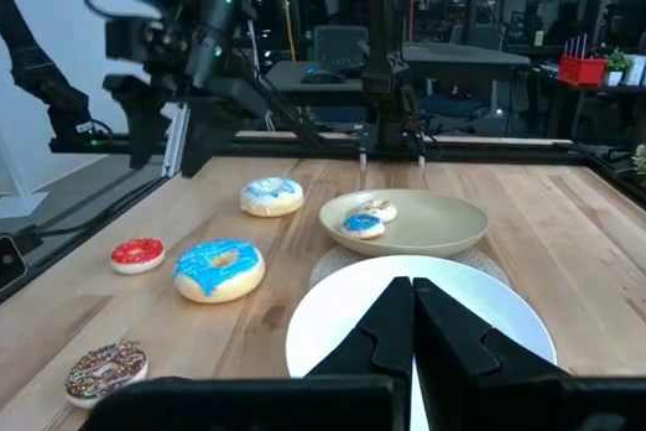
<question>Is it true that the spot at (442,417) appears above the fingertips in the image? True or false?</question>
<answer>False</answer>
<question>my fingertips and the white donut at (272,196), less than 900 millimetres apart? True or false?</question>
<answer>True</answer>
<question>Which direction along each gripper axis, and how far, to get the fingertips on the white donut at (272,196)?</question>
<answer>147 millimetres left; 94 millimetres down; 408 millimetres forward</answer>
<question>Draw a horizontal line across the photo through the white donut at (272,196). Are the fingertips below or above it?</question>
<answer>Below</answer>
